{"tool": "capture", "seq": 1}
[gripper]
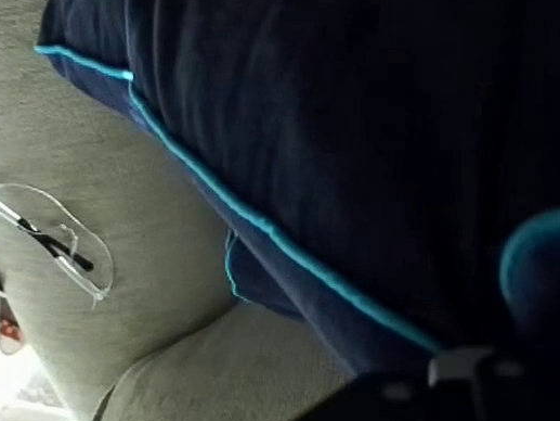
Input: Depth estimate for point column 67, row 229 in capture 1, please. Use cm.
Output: 74.8
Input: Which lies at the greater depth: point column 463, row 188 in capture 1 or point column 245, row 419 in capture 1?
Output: point column 245, row 419 in capture 1
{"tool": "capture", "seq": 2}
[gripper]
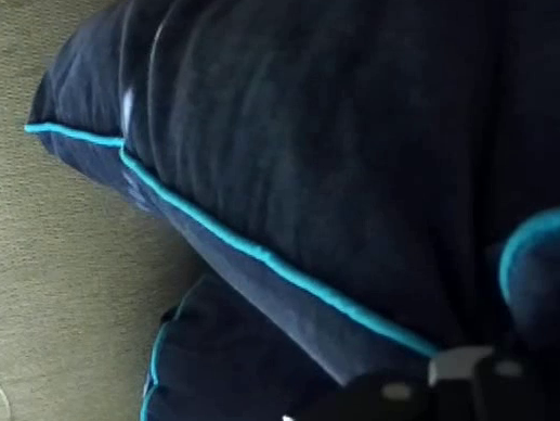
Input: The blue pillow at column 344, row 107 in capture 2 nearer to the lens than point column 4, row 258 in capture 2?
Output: yes
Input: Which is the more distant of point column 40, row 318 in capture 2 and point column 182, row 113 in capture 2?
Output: point column 40, row 318 in capture 2
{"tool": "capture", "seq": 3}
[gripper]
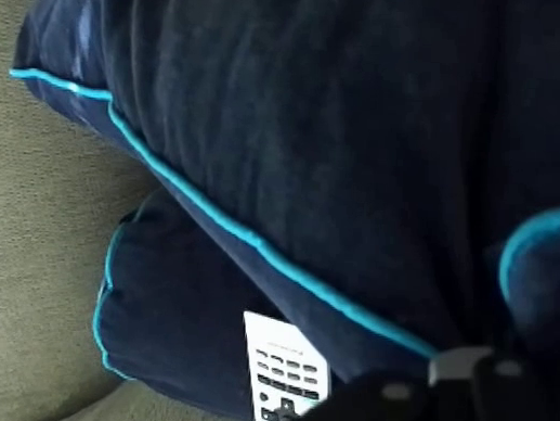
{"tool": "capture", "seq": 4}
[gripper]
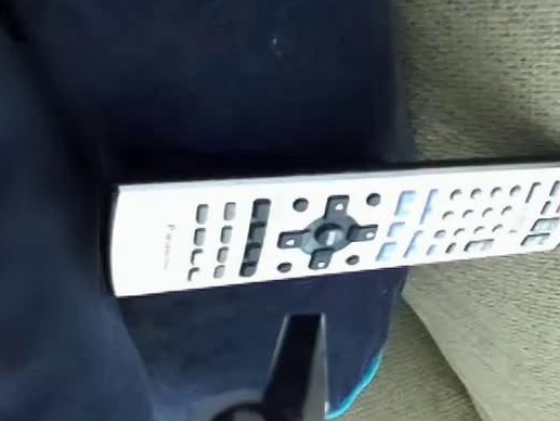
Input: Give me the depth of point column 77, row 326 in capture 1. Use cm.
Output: 80.5
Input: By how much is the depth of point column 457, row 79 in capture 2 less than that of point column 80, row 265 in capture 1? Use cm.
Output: 59.1
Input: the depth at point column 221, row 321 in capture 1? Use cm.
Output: 79.8
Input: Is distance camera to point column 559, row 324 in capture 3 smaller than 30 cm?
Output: yes
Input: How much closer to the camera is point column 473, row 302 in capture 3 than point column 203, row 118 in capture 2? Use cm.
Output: 4.6
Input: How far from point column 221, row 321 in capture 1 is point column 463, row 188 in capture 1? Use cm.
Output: 65.4
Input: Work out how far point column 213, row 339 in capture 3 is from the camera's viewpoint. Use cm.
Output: 48.4
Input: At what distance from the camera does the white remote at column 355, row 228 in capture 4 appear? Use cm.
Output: 29.8
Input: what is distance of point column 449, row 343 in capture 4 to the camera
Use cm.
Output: 45.7
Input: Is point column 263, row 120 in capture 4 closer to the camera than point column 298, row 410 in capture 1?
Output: yes
